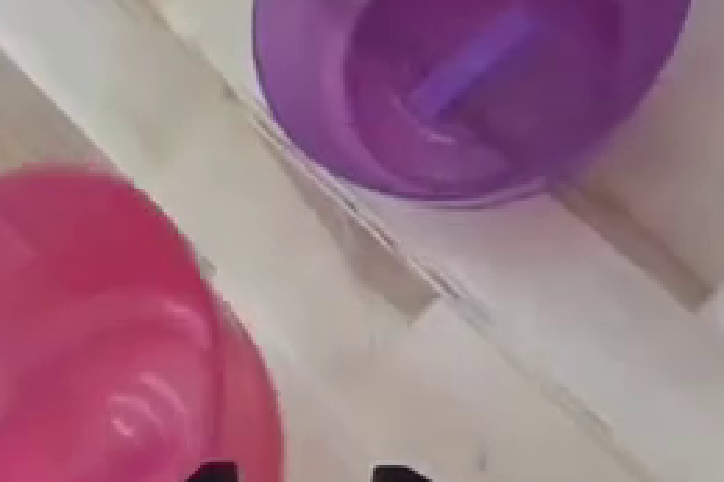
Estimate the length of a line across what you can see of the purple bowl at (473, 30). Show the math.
Physical size: about 12.8 cm
Opposite edges: (254, 30), (680, 30)
Size in the image = 680 - 254 = 426 px
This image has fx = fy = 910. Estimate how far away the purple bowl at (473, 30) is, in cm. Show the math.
Distance = focal length * physical size / size in the image = 910 * 12.8 / 426 = 27.3 cm
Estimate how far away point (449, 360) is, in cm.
27.8
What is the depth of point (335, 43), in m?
0.306
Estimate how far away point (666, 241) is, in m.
0.258
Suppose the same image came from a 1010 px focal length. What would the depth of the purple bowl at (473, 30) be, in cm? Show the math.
Distance = focal length * physical size / size in the image = 1010 * 12.8 / 426 = 30.3 cm
